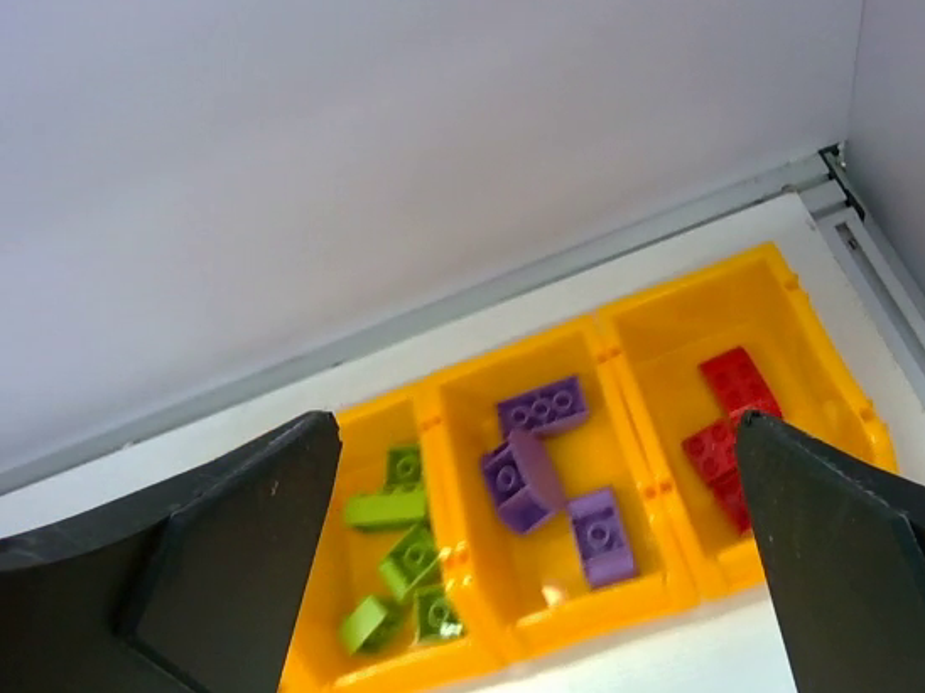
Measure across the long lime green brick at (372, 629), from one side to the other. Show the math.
True size ≈ 2.9 cm
Edge pixels: (353, 612), (386, 642)
Size in pixels = √((386 - 353)² + (642 - 612)²) = 45 px
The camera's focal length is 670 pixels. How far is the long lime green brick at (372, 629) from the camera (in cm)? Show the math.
Depth = focal length × true size / size in pixels = 670 × 2.9 / 45 = 43.2 cm
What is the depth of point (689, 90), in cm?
45.3
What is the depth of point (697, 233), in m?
0.52
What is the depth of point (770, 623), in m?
0.38
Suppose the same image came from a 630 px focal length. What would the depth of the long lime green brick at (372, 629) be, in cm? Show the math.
Depth = focal length × true size / size in pixels = 630 × 2.9 / 45 = 40.6 cm
